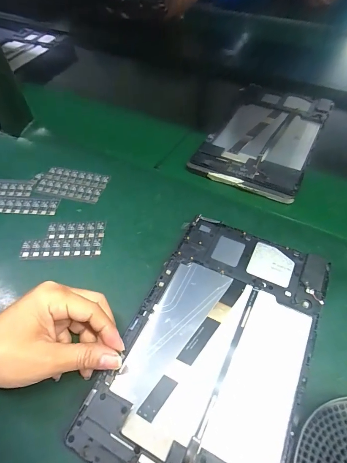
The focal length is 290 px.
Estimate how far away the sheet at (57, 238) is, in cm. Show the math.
Endpoints: (22, 243), (103, 239)
Physical size ~ 9.6 cm
Size in the image = sqrt((103 - 22)**2 + (243 - 239)**2) = 81 px
Distance from the camera = focal length * physical size / size in the image = 290 * 9.6 / 81 = 34.4 cm
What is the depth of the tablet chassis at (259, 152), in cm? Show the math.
Endpoints: (291, 94), (251, 192)
Physical size ~ 16.5 cm
Size in the image = sqrt((291 - 251)**2 + (192 - 94)**2) = 106 px
Distance from the camera = focal length * physical size / size in the image = 290 * 16.5 / 106 = 45.1 cm
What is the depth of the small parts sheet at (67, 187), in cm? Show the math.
Endpoints: (34, 177), (103, 190)
Physical size ~ 9.8 cm
Size in the image = sqrt((103 - 34)**2 + (190 - 177)**2) = 70 px
Distance from the camera = focal length * physical size / size in the image = 290 * 9.8 / 70 = 40.6 cm
